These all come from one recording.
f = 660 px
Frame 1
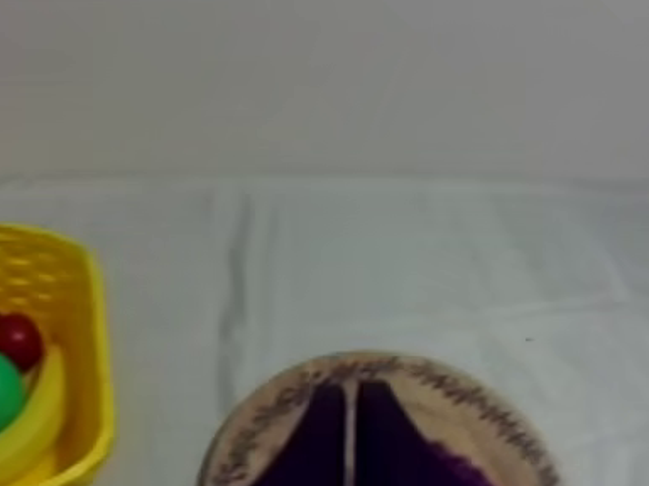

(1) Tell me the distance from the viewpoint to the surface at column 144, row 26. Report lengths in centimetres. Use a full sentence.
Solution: The surface at column 144, row 26 has a depth from the camera of 60.6 centimetres.
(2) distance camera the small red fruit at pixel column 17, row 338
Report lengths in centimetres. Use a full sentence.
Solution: In camera coordinates, the small red fruit at pixel column 17, row 338 has a depth of 50.8 centimetres.
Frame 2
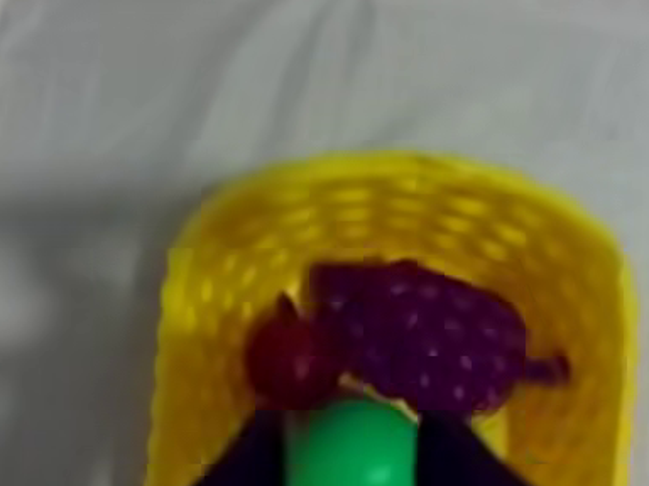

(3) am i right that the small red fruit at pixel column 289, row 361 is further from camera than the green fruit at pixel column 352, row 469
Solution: yes
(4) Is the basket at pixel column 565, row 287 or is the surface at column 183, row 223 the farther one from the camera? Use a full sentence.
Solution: Between the basket at pixel column 565, row 287 and the surface at column 183, row 223, the greater distance from the camera belongs to the surface at column 183, row 223.
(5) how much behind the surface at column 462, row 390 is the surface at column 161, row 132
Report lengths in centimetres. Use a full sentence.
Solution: The depth gap between the surface at column 462, row 390 and the farther surface at column 161, row 132 is 9.9 centimetres.
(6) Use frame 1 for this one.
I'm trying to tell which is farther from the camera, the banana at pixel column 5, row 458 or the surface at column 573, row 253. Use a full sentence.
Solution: Comparing the surface at column 573, row 253 and the banana at pixel column 5, row 458, the more distant object is the surface at column 573, row 253.
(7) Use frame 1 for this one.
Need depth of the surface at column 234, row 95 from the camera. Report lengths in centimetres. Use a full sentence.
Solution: The camera's distance to the surface at column 234, row 95 comes out to 69.7 centimetres.
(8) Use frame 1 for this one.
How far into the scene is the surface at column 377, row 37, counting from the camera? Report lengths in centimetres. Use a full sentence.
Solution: Along the camera's viewing axis, the surface at column 377, row 37 is 69.2 centimetres out.
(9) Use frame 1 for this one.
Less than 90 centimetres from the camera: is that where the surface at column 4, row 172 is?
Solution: yes
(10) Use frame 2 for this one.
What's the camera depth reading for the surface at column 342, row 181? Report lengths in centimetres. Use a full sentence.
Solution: From the lens, the surface at column 342, row 181 is about 28.4 centimetres away.
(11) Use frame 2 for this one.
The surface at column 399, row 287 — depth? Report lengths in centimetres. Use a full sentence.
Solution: The distance between the lens and the surface at column 399, row 287 is 32.3 centimetres.
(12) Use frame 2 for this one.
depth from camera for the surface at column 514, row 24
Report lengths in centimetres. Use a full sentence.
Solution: The surface at column 514, row 24 appears at a camera distance of 40.6 centimetres.
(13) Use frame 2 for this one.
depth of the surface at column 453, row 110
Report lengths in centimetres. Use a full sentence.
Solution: The surface at column 453, row 110 lies at roughly 39.6 centimetres from the camera.
